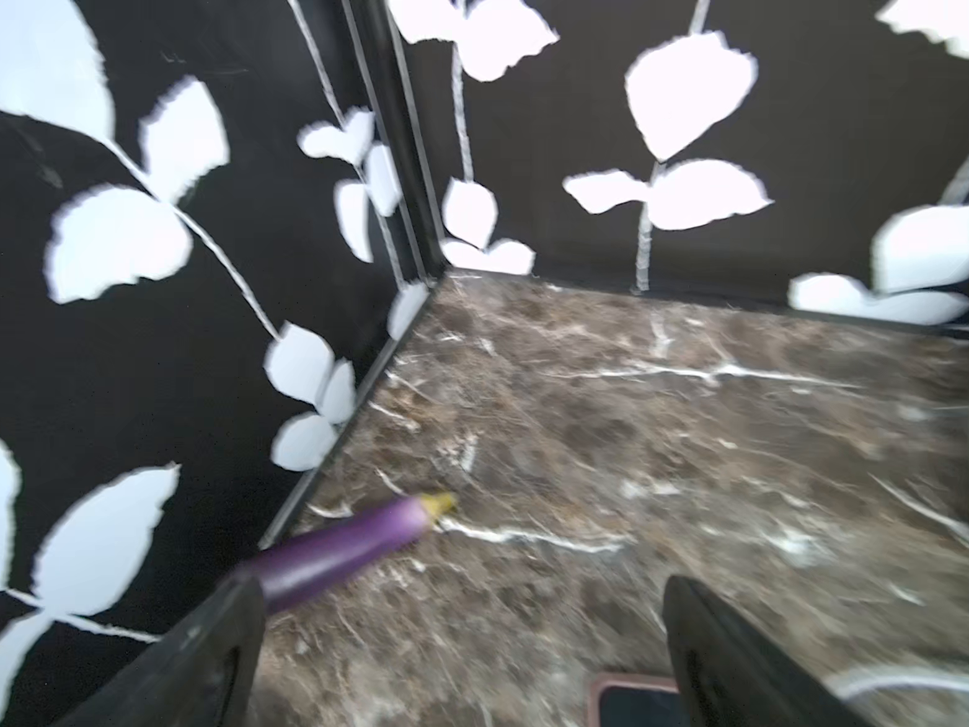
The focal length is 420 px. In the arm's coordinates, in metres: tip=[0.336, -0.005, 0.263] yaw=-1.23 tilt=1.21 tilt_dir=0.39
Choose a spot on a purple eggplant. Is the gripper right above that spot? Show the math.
Purple eggplant: pixel (340, 553)
Where the gripper would land: (519, 709)
Error right in the image ~ -0.133 m
Error up in the image ~ 0.093 m
Image right, in the arm's axes = (cos(yaw), sin(yaw)) = (cos(-1.23), sin(-1.23)) = (0.334, -0.942)
Image up, in the arm's axes = (-sin(yaw), cos(yaw)) = (0.942, 0.334)
Move = error right * image right + error up * image up = -0.133 * (0.334, -0.942) + 0.093 * (0.942, 0.334) = (0.043, 0.156) m
Goal = tip + move = (0.336, -0.005) + (0.043, 0.156) = (0.379, 0.151) m
Distance to move = sqrt(0.043**2 + 0.156**2) = 0.162 m
Lined up (within 0.02 m)? 0.162 >= 0.02, so no
